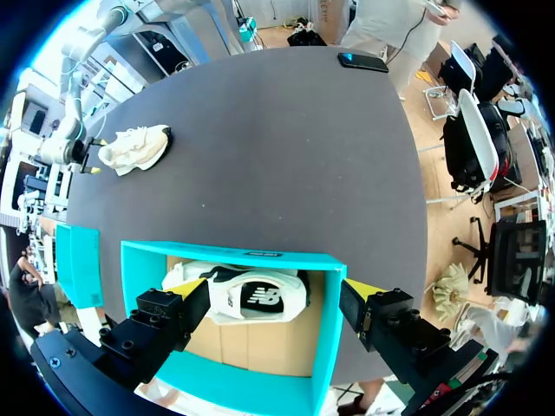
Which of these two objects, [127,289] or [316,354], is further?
[316,354]

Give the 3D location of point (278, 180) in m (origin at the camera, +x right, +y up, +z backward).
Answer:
(0.006, 0.063, -0.364)

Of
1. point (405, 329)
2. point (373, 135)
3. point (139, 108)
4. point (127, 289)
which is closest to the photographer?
point (405, 329)

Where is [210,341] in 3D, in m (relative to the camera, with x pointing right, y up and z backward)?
(-0.152, -0.297, -0.328)

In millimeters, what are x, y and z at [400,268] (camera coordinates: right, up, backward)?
(254, -114, -300)

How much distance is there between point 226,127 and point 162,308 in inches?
16.98

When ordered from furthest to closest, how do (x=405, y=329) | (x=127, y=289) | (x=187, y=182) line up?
(x=187, y=182), (x=127, y=289), (x=405, y=329)

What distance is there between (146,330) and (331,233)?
32.6 centimetres

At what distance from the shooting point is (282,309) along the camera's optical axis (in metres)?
0.265

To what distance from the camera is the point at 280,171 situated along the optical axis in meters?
0.366

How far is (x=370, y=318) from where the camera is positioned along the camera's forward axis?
0.068 m

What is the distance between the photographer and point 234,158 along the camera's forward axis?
38.7 centimetres

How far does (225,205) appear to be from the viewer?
374 millimetres

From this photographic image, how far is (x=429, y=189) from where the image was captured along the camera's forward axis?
38.84 inches

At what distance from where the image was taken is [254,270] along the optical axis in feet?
0.905

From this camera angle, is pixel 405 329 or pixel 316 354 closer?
pixel 405 329

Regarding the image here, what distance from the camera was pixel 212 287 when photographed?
251mm

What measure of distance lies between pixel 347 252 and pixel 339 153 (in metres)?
0.201

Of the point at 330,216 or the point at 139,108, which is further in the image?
the point at 139,108

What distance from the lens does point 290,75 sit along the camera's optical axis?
1.328 ft

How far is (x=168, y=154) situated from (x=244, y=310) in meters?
0.431

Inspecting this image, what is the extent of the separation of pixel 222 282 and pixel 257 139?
0.300 m

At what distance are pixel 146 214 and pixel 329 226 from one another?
45.7 cm
